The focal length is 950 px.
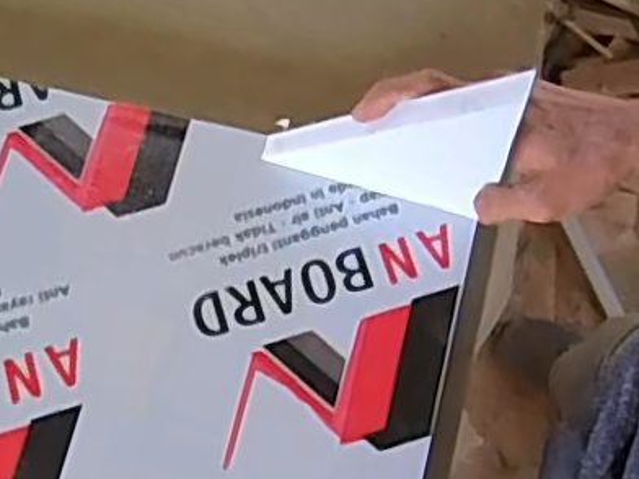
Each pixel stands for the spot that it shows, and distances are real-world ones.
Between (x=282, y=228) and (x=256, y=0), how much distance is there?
7.84 inches

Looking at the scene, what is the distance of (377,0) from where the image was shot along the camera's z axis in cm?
71.1

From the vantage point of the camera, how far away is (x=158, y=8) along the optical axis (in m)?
0.713

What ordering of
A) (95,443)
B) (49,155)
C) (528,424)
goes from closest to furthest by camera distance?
(95,443)
(49,155)
(528,424)

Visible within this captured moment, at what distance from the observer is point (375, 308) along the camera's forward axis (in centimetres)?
60.2

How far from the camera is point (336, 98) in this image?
0.693 m

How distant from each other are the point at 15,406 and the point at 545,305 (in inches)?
36.22

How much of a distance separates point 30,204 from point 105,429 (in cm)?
15.9

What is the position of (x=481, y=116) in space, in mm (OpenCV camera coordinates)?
(82, -62, 476)

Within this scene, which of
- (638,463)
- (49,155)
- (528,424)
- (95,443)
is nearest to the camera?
(638,463)

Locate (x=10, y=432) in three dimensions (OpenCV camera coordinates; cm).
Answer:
(-18.7, 11.7, 59.2)

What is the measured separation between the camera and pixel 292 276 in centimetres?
61.1

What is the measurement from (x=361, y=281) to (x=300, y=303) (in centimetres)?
4.1

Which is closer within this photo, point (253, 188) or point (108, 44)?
point (253, 188)

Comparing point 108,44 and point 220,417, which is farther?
point 108,44

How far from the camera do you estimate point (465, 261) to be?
60.4 centimetres

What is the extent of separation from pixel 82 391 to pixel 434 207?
24.9 centimetres

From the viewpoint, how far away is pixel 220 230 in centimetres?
62.5

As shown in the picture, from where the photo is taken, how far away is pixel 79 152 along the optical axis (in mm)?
648

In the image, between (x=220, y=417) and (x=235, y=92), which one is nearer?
(x=220, y=417)

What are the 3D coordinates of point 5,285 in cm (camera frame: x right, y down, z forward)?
(-20.0, 3.0, 62.2)

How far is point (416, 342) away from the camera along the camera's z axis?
0.596 metres

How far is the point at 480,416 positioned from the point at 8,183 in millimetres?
869
